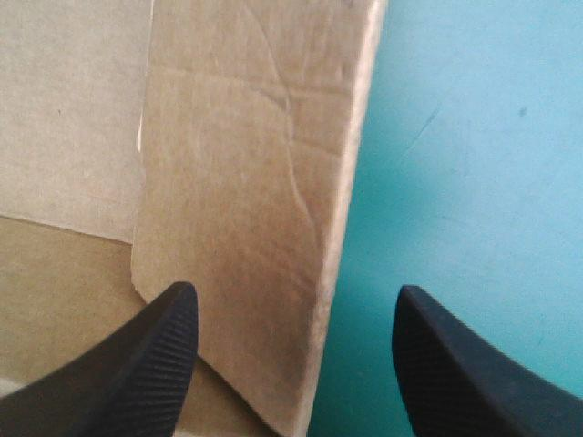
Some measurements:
The surface at x=101, y=398 sits 0.07m from the camera.
The photo places the surface at x=414, y=191 at a depth of 0.21m.
Given the surface at x=167, y=352 and the surface at x=283, y=155, the farther one from the lens is the surface at x=283, y=155.
The range from the camera to the surface at x=553, y=395 is 0.07m.
The surface at x=545, y=191 lies at roughly 0.20m from the camera.
